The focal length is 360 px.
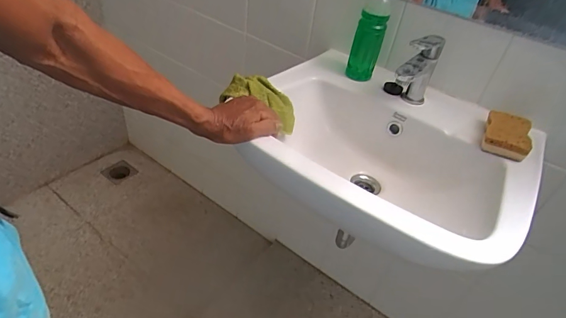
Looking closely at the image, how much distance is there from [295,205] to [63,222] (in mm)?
890

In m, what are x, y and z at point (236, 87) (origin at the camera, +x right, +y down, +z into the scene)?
(-0.083, -0.127, 0.642)

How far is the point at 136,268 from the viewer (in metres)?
1.315

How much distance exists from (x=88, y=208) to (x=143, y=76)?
123.0cm

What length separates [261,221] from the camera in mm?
1552

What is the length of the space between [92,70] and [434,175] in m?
0.587

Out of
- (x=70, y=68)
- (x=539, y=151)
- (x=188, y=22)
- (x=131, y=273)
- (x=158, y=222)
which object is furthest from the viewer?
(x=158, y=222)

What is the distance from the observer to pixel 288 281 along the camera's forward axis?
1.302 metres

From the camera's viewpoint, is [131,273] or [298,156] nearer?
[298,156]

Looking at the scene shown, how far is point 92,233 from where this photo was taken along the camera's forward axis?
136.4 cm

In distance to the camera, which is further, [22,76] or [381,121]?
[22,76]

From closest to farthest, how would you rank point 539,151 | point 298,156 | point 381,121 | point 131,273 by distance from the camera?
point 298,156
point 539,151
point 381,121
point 131,273

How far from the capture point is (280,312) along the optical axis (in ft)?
4.026

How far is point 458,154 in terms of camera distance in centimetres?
65.5

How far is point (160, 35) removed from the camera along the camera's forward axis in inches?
49.19

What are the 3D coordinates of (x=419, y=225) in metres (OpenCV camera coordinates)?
(0.172, 0.085, 0.461)

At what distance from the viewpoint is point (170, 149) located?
5.404 feet

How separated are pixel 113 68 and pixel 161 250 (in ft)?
3.694

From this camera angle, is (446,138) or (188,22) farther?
(188,22)

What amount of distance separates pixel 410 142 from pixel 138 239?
1089 mm

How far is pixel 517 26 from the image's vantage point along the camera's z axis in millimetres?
623

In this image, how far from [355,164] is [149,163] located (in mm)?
1203

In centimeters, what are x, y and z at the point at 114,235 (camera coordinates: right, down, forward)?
(-63.4, 28.9, 136.7)
